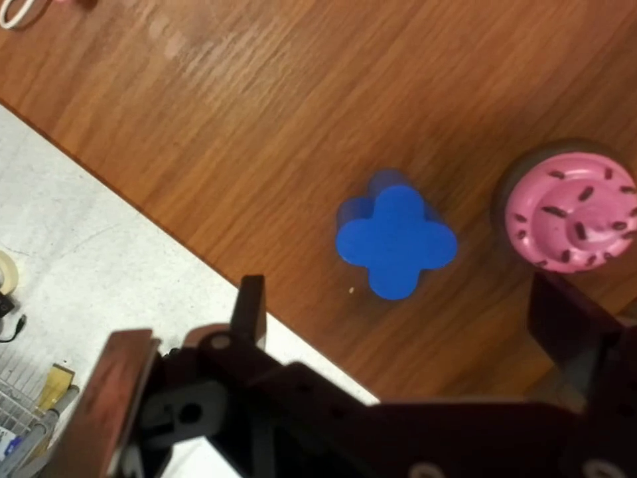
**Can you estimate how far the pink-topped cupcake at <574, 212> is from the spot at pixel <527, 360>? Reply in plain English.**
It comes to 9.5 cm.

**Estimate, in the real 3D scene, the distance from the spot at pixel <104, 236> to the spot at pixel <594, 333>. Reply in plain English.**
Close to 101.0 cm.

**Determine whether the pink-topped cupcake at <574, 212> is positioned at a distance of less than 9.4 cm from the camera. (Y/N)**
N

